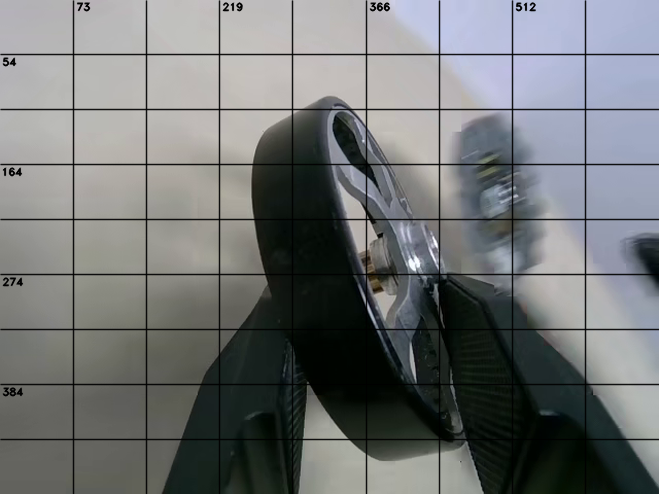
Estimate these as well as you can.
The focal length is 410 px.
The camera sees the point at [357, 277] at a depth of 6.4 cm.
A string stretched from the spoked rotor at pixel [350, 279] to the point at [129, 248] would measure 7.0 cm.
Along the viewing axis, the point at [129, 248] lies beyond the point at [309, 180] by 3.6 cm.
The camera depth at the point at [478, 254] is 19.3 cm.
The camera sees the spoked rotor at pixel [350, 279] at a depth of 6.4 cm.
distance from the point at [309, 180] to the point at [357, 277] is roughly 1.9 cm
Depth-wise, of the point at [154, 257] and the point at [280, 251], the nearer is the point at [280, 251].
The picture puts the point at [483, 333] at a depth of 7.1 cm.
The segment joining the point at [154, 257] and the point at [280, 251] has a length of 5.6 cm.
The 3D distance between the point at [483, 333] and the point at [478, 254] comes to 13.0 cm.
